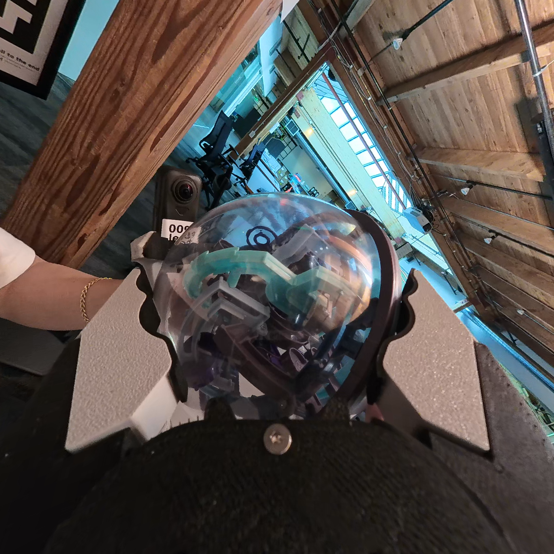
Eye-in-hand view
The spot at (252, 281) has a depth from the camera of 11.1 cm.
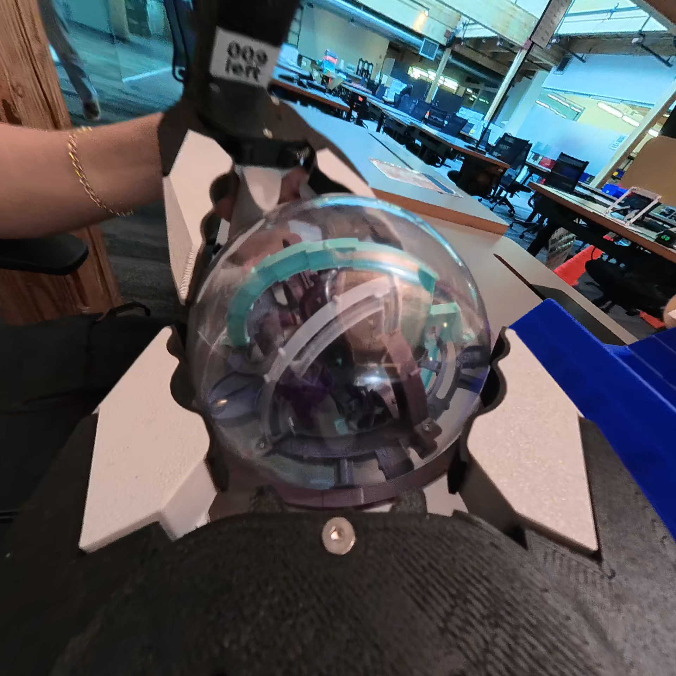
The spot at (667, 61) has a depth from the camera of 470.7 cm.
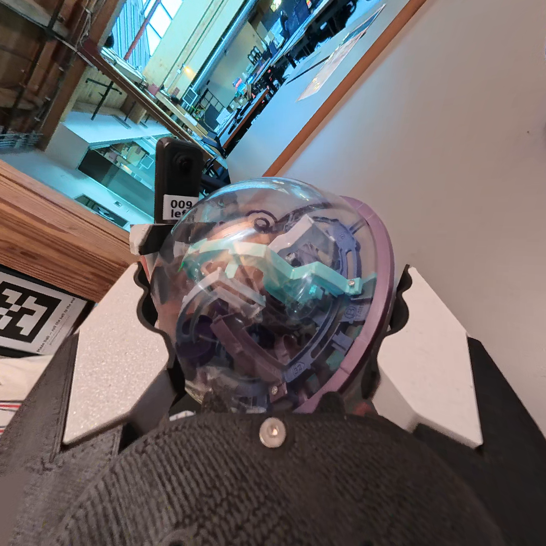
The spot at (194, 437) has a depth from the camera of 4.9 cm.
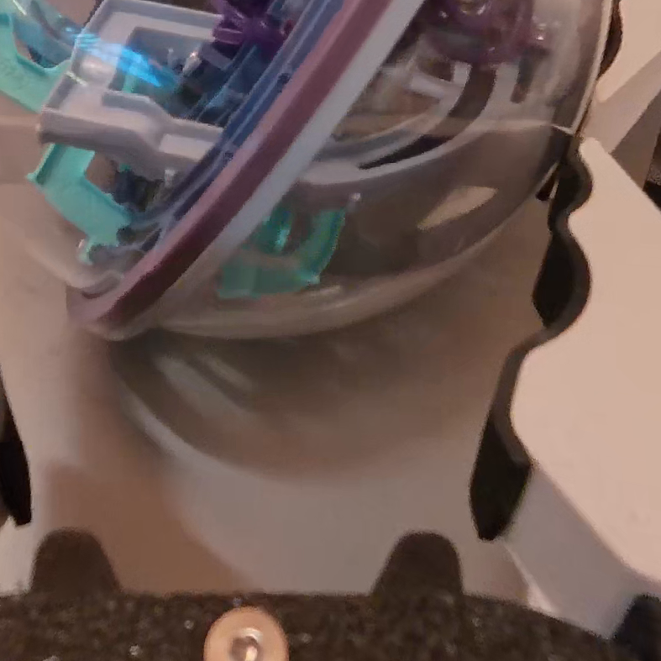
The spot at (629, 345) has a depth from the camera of 8.8 cm.
